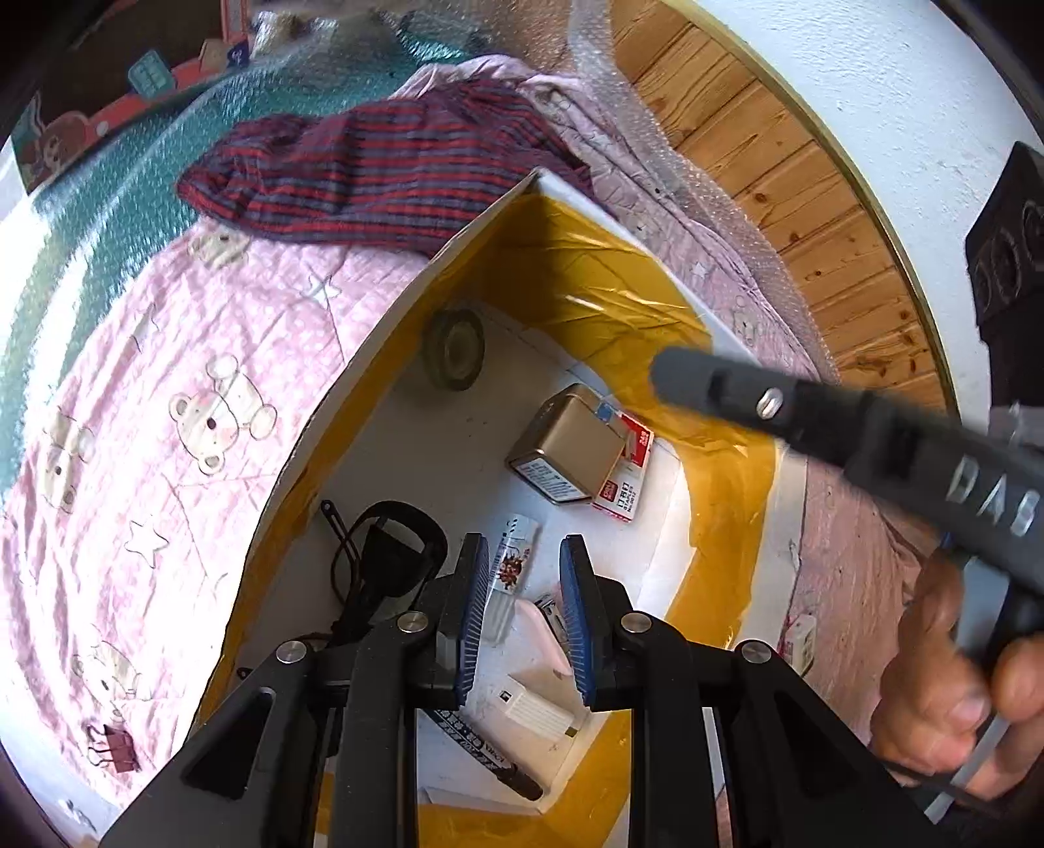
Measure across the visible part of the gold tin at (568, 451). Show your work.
Real span: about 6.5 cm
Edges: (539, 492), (603, 402)
Span in pixels = sqrt((603 - 539)^2 + (492 - 402)^2) = 110 px
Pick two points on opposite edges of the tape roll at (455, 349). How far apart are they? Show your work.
Real span: about 4.7 cm
Edges: (451, 391), (454, 308)
Span in pixels = sqrt((454 - 451)^2 + (391 - 308)^2) = 83 px
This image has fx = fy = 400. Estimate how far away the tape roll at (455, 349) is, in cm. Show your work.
Depth = focal length * real span / span in pixels = 400 * 4.7 / 83 = 22.7 cm
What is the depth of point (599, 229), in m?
0.167
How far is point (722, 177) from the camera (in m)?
0.358
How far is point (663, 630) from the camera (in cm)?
7.3
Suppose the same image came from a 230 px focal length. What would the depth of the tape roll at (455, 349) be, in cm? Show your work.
Depth = focal length * real span / span in pixels = 230 * 4.7 / 83 = 13.0 cm
